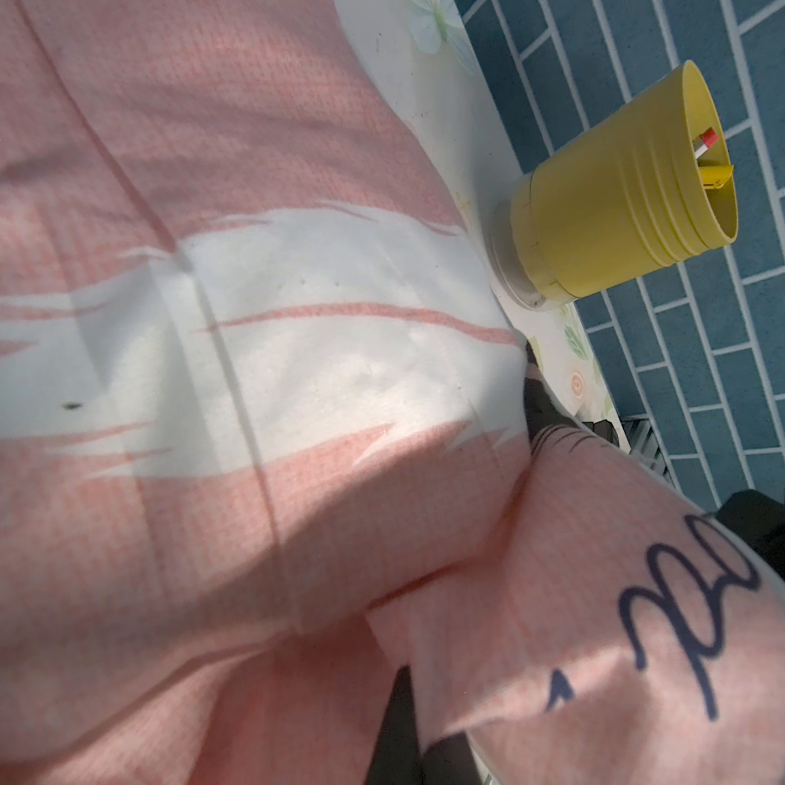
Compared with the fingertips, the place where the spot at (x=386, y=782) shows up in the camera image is lower.
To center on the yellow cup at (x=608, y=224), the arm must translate right.
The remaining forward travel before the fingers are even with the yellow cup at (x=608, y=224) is 279 millimeters.
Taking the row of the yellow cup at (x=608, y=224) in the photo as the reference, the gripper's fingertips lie below it.
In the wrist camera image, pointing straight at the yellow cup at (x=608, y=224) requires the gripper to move up.
